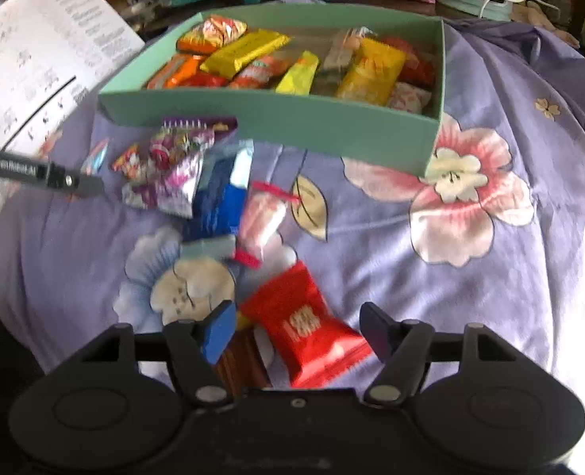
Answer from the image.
Query: If I'm looking through this camera, how far away is the spot at (x=286, y=294)?
Result: 15.2 cm
Query: Range to the red packet located at (x=306, y=323)?
Result: 14.1 cm
Query: How far is the lavender sheet located at (x=504, y=228) from me, looking through this camera?
Result: 18.1 cm
Query: How far would I have to move to get from the red packet located at (x=306, y=323) to the lilac cloth located at (x=484, y=292) in a straight line?
Result: 12.3 cm
